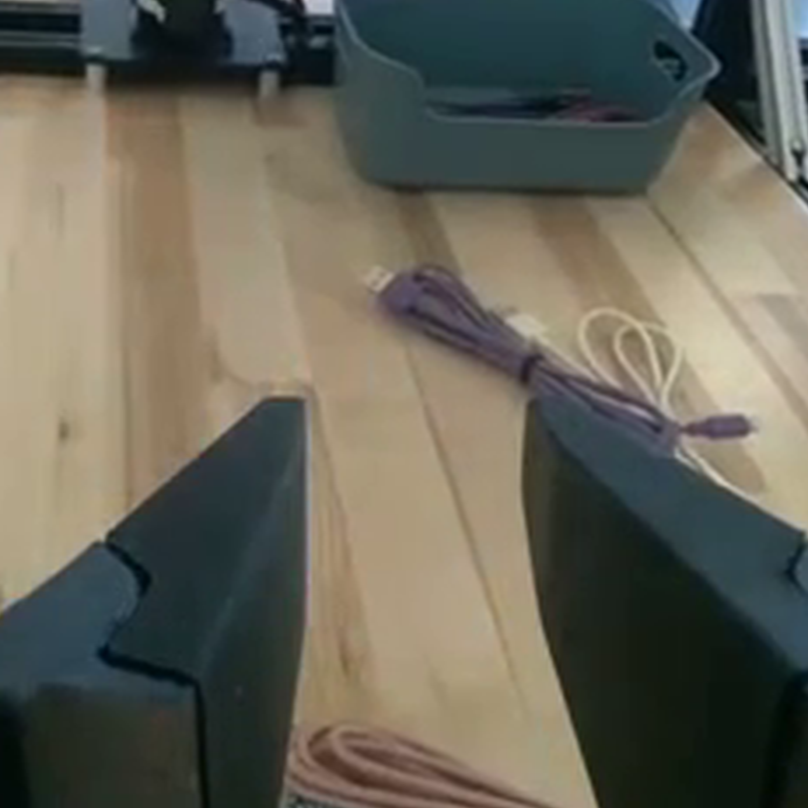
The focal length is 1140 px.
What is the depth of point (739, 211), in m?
0.65
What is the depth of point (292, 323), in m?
0.52
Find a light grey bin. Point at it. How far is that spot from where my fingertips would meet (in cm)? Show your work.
Where the fingertips would meet: pixel (424, 457), depth ~ 11.0 cm
Light grey bin: pixel (445, 36), depth ~ 70.9 cm
Forward = object depth - fingertip depth = 70.9 - 11.0 = 59.9 cm
Right of the fingertips ~ 6.9 cm
Down from the fingertips ~ -15.8 cm
Straight-line distance = sqrt(forward**2 + right**2 + down**2) = sqrt(59.9**2 + 6.9**2 + (-15.8)**2) = 62.3 cm
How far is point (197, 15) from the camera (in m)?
0.71
